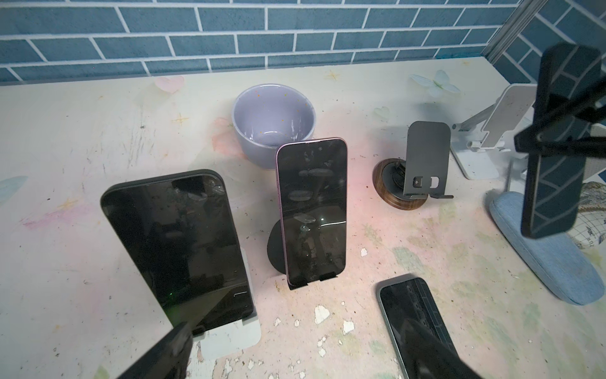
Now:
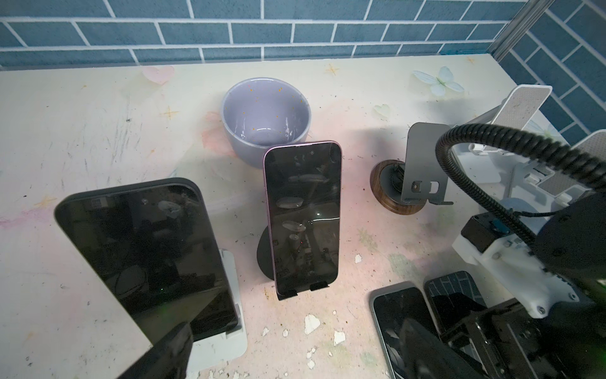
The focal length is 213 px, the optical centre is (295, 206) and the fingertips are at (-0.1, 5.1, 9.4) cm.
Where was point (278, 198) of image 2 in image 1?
[289, 191]
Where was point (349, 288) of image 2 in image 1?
[356, 280]
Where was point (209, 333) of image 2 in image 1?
[226, 321]
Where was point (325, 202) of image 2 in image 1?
[333, 195]
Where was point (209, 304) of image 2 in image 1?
[219, 302]
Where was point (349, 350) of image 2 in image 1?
[358, 339]
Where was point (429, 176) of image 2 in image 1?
[430, 171]
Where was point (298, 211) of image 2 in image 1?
[308, 204]
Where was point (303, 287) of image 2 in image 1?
[313, 277]
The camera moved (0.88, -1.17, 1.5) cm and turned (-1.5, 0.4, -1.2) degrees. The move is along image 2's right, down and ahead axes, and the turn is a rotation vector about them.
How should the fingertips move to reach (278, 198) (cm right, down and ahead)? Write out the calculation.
Match in image 1: (289, 191)
Lens distortion: small, but non-square pixels can throw off triangulation
Depth ≈ 18.6 cm
Right of the camera = (x − centre x) × depth ÷ focal length = (278 − 295) × 18.6 ÷ 213 = -1.5 cm
Down from the camera = (y − centre y) × depth ÷ focal length = (198 − 206) × 18.6 ÷ 213 = -0.7 cm
From the fingertips = (right, down, depth) − fingertips = (-1.5, -0.7, 18.6) − (-0.1, 5.1, 9.4) = (-1.4, -5.8, 9.2) cm
Between the fingers? no
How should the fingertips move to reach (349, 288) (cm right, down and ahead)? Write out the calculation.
Match in image 1: (356, 280)
Lens distortion: small
Without the rotation = (356, 280) rotated by (1.5, -0.4, 1.2) degrees = (352, 275)
Parallax in y = 275 − 288 = -13 px
Pixels from centre = 275 − 206 = 69 px
Depth = (focal length × move down − pixels from centre × move ahead) ÷ parallax = (213 × (-1.17) − 69 × 1.5) ÷ (-13) = (-249.21 − 103.5) ÷ (-13) = -352.71 ÷ (-13) = 27.1 cm
Right of the camera ≈ 7.0 cm
Down from the camera ≈ 9.7 cm
From the fingertips = (right, down, depth) − fingertips = (7.0, 9.7, 27.1) − (-0.1, 5.1, 9.4) = (7.1, 4.6, 17.7) cm
Between the fingers? no
